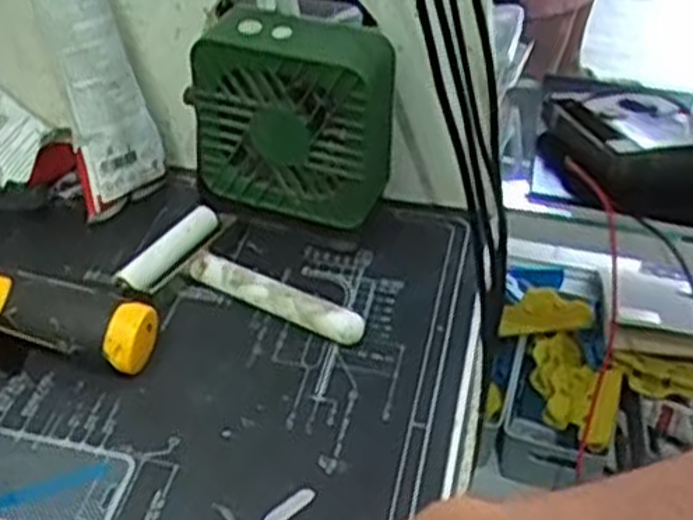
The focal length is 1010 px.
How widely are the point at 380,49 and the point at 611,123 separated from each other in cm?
51.7

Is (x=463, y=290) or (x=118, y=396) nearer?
(x=118, y=396)

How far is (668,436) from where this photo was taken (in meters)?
1.007

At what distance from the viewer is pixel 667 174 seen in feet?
2.871

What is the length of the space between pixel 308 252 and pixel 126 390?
0.128 metres

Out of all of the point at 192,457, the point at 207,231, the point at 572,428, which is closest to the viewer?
the point at 192,457

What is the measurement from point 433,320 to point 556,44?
1059 millimetres

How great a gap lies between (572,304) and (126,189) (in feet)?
2.205

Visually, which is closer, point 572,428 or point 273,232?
point 273,232

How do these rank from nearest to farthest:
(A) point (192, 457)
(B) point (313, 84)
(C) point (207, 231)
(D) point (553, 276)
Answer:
(A) point (192, 457), (B) point (313, 84), (C) point (207, 231), (D) point (553, 276)

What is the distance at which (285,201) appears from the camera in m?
0.530

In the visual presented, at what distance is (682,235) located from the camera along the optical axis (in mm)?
865

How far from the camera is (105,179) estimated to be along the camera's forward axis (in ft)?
1.755

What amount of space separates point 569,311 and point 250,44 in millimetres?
691

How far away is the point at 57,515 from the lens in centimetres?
39.6

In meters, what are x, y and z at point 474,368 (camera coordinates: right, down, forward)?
(0.059, 0.050, 0.471)

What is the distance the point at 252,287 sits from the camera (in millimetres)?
489

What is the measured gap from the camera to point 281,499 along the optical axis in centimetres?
40.8

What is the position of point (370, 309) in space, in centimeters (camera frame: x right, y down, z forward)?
(1.2, 2.4, 49.5)

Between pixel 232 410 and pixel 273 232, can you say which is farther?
pixel 273 232

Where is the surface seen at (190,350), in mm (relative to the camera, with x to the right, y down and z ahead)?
(-74, 43, 474)

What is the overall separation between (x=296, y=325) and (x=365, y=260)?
6.2cm

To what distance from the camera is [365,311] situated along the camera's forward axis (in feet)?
1.629
